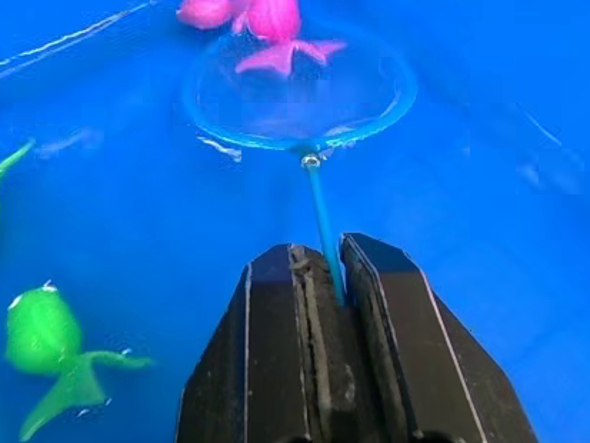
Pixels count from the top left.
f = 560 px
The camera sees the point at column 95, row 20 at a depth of 0.210m.
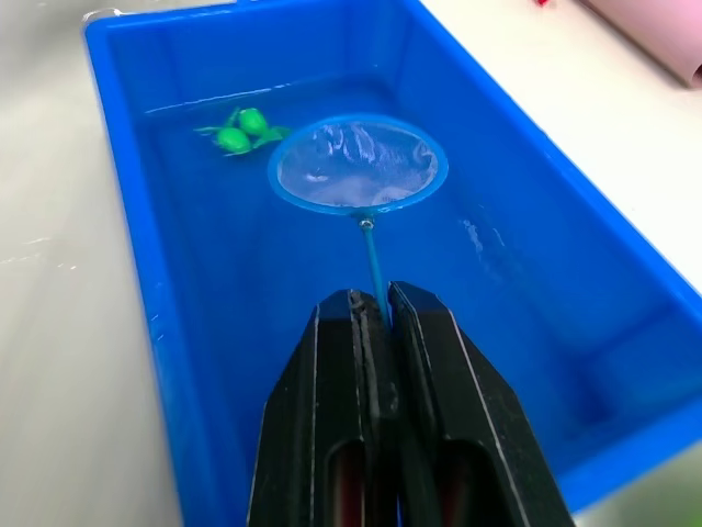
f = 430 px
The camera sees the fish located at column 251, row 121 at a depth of 0.281m.
